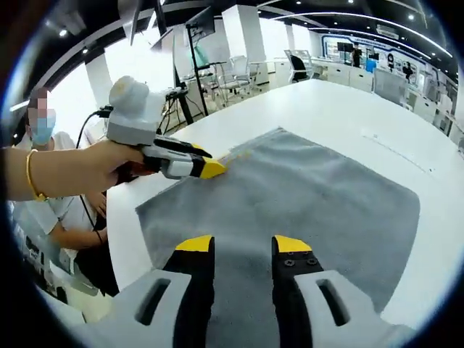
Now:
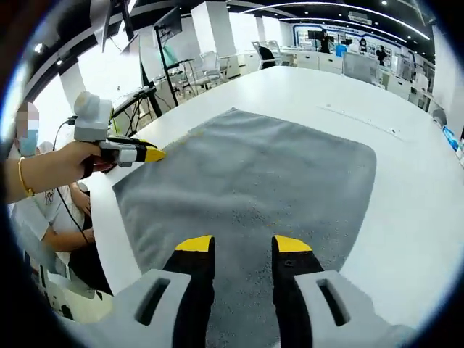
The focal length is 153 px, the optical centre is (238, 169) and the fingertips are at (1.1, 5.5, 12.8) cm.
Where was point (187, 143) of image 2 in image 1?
[230, 166]
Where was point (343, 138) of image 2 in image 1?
[393, 181]
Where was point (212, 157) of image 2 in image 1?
[262, 191]
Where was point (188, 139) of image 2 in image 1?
[230, 161]
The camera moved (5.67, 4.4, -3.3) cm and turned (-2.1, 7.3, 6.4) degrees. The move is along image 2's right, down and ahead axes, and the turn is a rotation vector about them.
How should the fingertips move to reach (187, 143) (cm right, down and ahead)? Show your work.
Same point in image 1: (230, 166)
Lens distortion: too large to triangulate
Estimated depth ≈ 31.3 cm
Right of the camera ≈ -11.1 cm
Down from the camera ≈ -5.7 cm
From the fingertips = (right, down, depth) − fingertips = (-11.1, -5.7, 31.3) − (1.1, 5.5, 12.8) = (-12.2, -11.2, 18.5) cm
If I closed now, would that point be between the fingertips? no
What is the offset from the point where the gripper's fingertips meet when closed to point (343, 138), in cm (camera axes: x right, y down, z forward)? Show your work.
Same point in image 1: (393, 181)
Lens distortion: too large to triangulate
Estimated depth ≈ 24.5 cm
Right of the camera ≈ 20.4 cm
Down from the camera ≈ -6.2 cm
From the fingertips = (right, down, depth) − fingertips = (20.4, -6.2, 24.5) − (1.1, 5.5, 12.8) = (19.3, -11.7, 11.7) cm
If I closed now, would that point be between the fingertips? no
